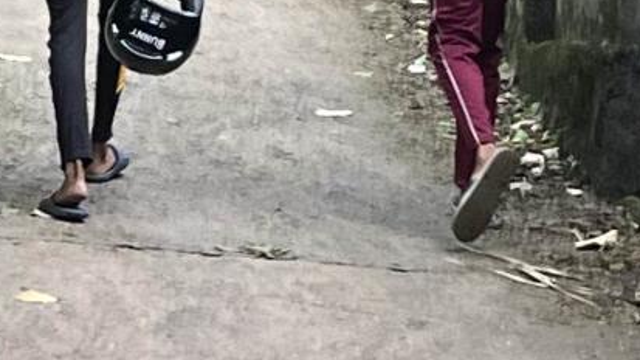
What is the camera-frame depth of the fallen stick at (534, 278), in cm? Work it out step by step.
Opposite edges: (468, 252), (593, 295)
Real size parallel to the image plane ~ 40.1 cm
Size in pixels = sqrt((593 - 468)**2 + (295 - 252)**2) = 132 px
Focal length ~ 2280 px
Depth = focal length * real size / size in pixels = 2280 * 40.1 / 132 = 692.6 cm
